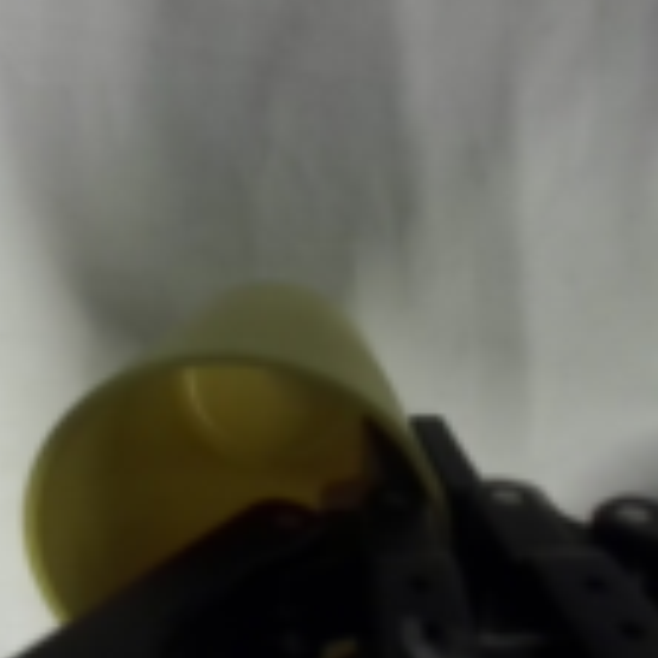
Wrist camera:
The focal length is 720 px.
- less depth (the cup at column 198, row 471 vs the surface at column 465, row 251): The cup at column 198, row 471
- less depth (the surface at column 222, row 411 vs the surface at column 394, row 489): The surface at column 394, row 489
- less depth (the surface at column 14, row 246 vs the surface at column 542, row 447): The surface at column 14, row 246
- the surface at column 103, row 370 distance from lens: 222 mm
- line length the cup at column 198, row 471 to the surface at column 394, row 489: 85 mm
